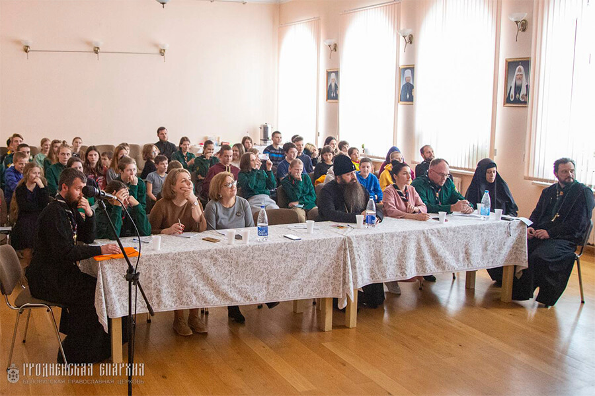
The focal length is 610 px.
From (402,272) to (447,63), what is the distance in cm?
531

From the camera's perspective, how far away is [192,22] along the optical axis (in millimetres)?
13039

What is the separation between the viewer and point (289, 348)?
4414 mm

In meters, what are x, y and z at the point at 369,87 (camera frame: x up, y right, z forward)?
(2.01, 1.30, 11.16)

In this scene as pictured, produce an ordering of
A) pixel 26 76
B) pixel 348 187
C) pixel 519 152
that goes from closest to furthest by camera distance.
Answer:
1. pixel 348 187
2. pixel 519 152
3. pixel 26 76

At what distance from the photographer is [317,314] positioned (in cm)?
518

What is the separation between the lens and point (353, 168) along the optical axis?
537 centimetres

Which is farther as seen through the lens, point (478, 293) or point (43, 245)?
point (478, 293)

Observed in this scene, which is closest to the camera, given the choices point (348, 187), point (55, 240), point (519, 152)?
point (55, 240)

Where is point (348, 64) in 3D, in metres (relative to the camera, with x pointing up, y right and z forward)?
(2.54, 0.97, 11.66)

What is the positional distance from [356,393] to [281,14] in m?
11.4

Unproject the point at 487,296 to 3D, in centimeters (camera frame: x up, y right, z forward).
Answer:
(-91, 177, 571)

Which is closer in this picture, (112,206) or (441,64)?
(112,206)

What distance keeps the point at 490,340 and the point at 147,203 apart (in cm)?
387

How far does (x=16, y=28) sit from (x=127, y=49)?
6.79 feet

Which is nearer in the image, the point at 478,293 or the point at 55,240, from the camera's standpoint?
the point at 55,240

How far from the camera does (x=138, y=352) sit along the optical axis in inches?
168

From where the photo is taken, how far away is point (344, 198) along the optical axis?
5.42 meters

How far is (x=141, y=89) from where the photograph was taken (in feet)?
41.6

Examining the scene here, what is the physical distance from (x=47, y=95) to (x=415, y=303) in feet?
30.1

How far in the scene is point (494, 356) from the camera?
430cm

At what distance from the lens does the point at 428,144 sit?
9961mm

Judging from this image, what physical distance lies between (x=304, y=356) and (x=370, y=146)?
7364 mm
